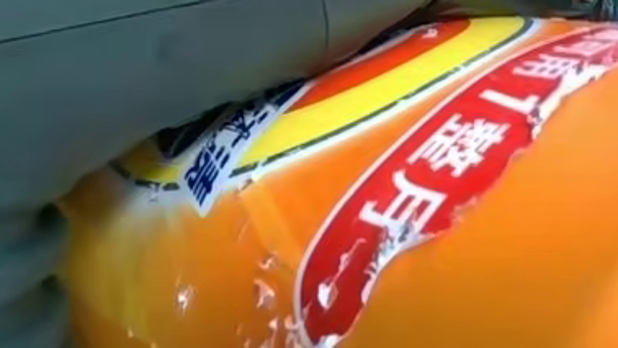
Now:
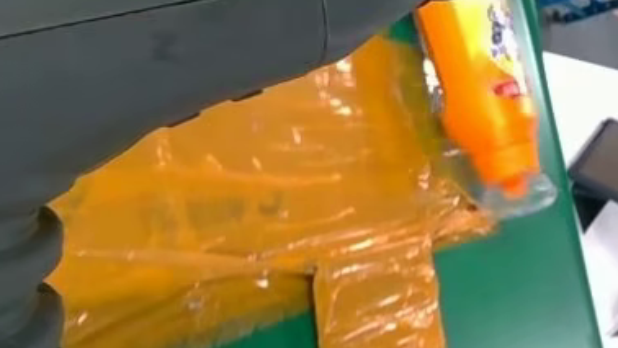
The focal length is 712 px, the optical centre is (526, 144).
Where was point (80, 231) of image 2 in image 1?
out of view
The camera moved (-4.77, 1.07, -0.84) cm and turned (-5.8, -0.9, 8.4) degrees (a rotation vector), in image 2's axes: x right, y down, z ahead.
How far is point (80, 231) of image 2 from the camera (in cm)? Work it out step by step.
Same point in image 1: out of view, so can't triangulate
Depth: about 29.3 cm
